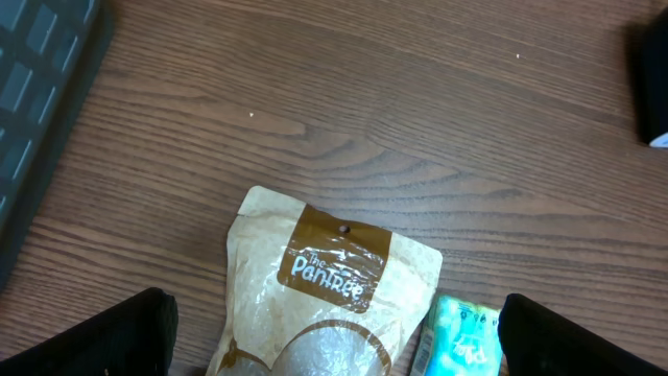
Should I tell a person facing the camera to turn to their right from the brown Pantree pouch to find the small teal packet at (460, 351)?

no

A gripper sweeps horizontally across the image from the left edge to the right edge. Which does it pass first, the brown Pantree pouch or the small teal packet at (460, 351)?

the brown Pantree pouch

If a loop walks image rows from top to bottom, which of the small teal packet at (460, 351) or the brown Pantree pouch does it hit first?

the brown Pantree pouch

